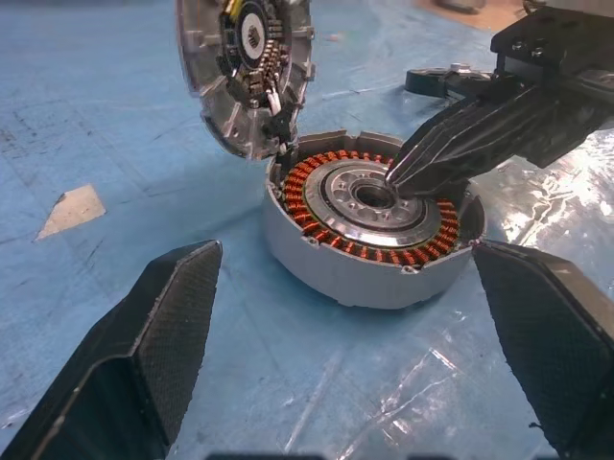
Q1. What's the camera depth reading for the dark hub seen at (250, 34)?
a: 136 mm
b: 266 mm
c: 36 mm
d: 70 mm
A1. a

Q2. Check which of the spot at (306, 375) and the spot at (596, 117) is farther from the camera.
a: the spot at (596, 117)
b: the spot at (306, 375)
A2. a

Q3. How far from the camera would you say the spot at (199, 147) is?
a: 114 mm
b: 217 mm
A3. b

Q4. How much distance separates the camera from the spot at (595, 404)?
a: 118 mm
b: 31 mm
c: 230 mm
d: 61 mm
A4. d

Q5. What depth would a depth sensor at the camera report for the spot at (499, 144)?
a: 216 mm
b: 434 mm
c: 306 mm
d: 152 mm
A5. d

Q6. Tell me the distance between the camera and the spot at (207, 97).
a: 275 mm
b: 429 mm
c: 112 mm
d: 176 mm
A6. c

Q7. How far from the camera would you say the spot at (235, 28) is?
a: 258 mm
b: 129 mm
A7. b

